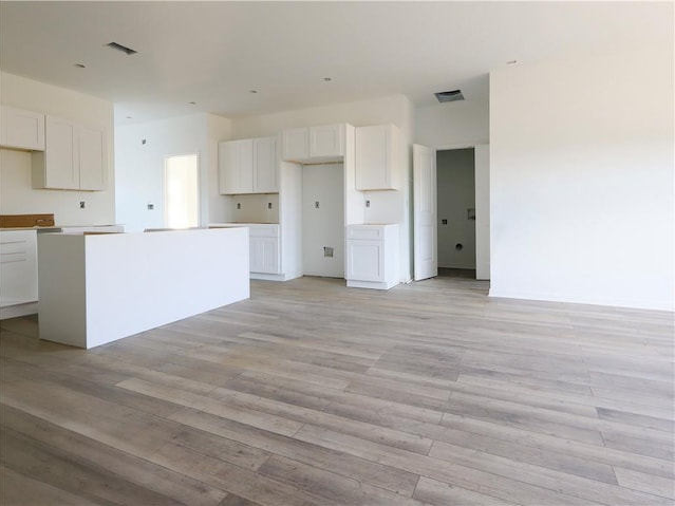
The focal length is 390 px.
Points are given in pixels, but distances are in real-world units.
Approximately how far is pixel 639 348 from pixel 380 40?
12.1ft

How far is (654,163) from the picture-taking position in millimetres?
4305

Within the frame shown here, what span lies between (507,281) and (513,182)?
1268mm

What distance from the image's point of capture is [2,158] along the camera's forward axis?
4.86 meters

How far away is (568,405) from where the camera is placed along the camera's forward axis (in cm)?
216

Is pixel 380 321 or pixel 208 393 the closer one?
pixel 208 393

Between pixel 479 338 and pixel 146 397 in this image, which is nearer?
pixel 146 397

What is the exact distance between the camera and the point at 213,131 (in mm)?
7059

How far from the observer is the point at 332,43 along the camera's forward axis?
163 inches

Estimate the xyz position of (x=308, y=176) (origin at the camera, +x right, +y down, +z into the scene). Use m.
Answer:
(-0.51, -1.35, 6.92)

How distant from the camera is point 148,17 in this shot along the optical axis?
3.56 metres

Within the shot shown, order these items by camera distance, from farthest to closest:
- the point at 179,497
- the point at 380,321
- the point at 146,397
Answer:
the point at 380,321 → the point at 146,397 → the point at 179,497

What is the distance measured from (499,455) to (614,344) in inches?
83.4

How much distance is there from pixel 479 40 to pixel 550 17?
68 centimetres

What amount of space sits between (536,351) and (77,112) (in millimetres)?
6589

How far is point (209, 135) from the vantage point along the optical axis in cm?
696

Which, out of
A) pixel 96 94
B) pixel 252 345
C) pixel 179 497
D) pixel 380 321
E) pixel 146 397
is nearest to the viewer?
pixel 179 497

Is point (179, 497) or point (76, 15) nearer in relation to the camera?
point (179, 497)

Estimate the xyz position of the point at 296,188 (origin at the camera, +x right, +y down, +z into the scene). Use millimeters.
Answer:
(-718, -1124, 6788)

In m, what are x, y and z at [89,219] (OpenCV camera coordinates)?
(-3.75, -0.51, 5.88)

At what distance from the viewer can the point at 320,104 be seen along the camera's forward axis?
639cm

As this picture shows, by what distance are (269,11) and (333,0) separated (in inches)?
23.3

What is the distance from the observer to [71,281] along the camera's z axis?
3.18 m
